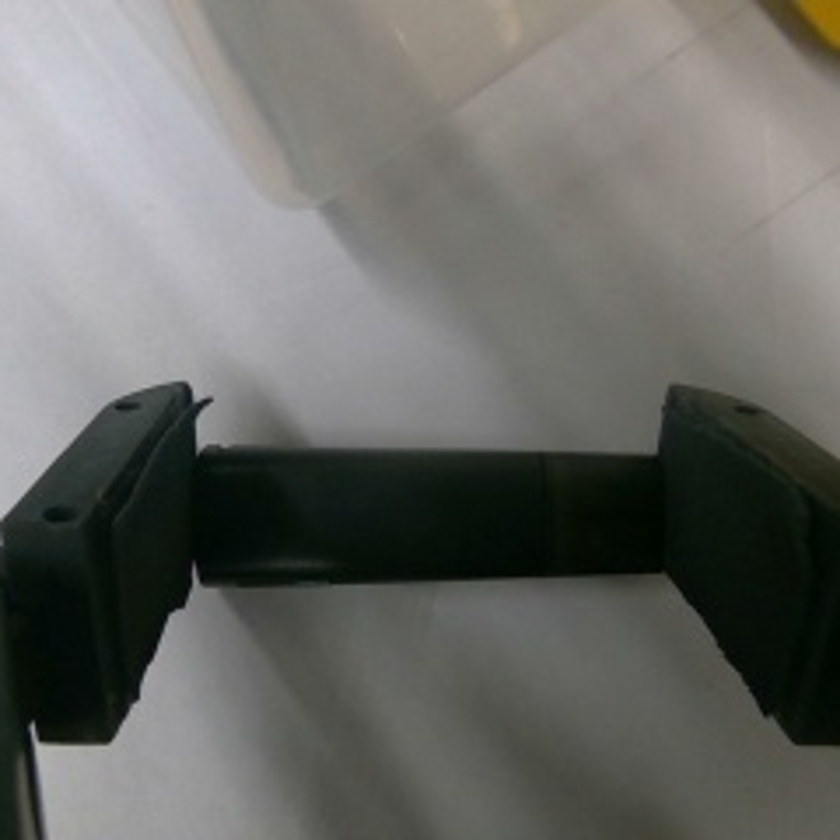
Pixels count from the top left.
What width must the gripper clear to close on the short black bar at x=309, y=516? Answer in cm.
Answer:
~1.5 cm.
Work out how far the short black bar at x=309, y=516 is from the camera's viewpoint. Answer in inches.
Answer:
~3.5 in.
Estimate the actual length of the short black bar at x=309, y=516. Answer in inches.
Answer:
~2.2 in.
